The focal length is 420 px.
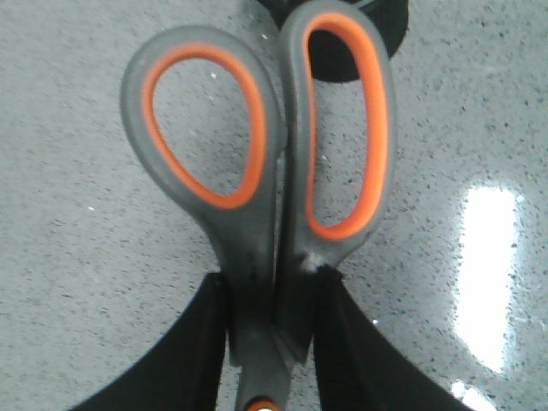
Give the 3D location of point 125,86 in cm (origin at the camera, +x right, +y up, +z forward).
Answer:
(-3.7, 2.5, 10.6)

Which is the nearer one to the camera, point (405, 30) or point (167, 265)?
point (405, 30)

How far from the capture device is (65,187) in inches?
12.70

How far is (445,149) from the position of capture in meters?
0.261

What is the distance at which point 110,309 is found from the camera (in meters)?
0.305

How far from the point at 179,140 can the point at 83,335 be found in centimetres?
15.7

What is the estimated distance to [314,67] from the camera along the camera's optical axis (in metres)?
0.265

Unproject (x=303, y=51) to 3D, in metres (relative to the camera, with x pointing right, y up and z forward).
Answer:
(0.008, 0.038, 0.118)

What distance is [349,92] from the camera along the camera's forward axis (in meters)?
0.278

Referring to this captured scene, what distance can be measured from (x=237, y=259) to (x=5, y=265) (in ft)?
0.959

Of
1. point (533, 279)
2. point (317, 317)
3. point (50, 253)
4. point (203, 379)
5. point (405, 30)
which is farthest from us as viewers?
point (50, 253)

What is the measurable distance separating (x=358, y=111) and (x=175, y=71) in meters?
0.137

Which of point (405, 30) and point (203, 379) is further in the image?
point (405, 30)

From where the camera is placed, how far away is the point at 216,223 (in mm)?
115

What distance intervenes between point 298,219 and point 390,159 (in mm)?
33

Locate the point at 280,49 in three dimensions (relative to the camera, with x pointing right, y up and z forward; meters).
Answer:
(0.002, 0.039, 0.120)

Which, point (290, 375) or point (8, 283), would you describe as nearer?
point (290, 375)

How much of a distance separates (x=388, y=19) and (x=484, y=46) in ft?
0.256

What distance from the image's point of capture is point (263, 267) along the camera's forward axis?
119mm

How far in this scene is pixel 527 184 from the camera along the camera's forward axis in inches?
9.82

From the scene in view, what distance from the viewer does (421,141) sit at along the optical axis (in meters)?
0.265

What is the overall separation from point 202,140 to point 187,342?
0.757 ft

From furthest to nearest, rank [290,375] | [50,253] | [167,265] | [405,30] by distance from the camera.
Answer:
[50,253] > [167,265] > [405,30] > [290,375]
